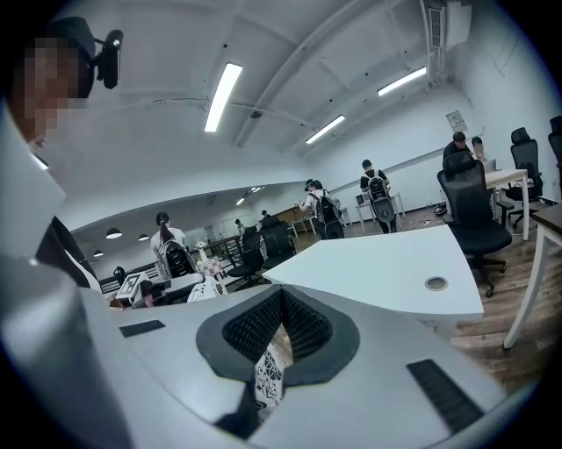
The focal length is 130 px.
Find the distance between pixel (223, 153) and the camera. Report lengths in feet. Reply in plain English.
10.6 feet.
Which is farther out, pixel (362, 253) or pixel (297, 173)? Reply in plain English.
Pixel (297, 173) lies farther out.
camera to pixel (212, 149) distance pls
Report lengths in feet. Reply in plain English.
About 10.0 feet from the camera.
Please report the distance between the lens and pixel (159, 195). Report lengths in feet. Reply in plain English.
7.4 feet.
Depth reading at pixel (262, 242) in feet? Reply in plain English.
Close to 8.0 feet.
